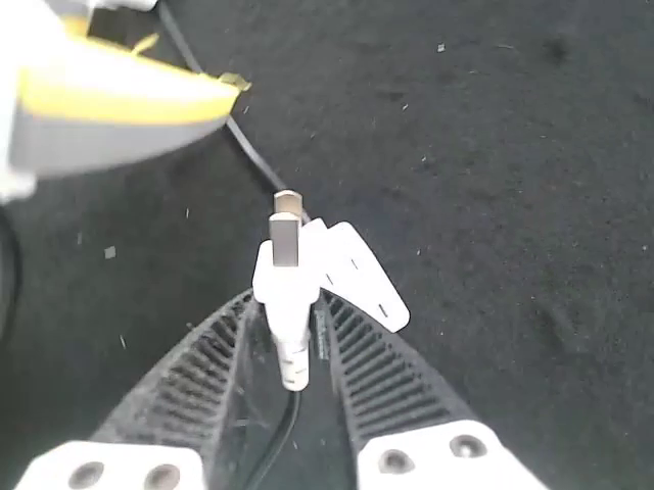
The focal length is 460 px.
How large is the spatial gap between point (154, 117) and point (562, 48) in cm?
23.3

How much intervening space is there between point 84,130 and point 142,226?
107 millimetres

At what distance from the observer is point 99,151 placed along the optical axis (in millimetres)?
99

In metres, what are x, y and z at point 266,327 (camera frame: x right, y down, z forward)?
(-0.014, 0.023, 0.120)

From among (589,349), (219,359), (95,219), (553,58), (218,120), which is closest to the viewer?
(219,359)

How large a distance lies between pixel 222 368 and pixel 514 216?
176 mm

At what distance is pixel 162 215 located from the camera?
197 mm

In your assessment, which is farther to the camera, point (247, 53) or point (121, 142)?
point (247, 53)

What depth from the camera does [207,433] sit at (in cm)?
8.0

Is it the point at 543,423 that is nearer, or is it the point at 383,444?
the point at 383,444

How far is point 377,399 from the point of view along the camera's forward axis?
87mm

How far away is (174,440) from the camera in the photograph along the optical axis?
0.257 feet

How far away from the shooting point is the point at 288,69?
220 millimetres

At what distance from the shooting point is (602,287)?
22.3cm

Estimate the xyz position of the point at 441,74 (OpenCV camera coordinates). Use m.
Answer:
(0.060, -0.082, 0.233)

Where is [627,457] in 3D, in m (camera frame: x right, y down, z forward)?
(0.138, 0.099, 0.208)

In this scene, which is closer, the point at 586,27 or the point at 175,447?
the point at 175,447

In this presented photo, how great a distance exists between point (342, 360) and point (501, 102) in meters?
0.19

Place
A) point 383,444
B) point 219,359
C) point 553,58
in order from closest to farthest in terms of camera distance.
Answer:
point 383,444
point 219,359
point 553,58

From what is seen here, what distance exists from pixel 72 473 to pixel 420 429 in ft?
0.18

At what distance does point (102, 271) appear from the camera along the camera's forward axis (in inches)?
7.46

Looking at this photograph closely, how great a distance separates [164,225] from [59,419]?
8.4 cm

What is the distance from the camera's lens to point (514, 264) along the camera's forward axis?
0.22 meters
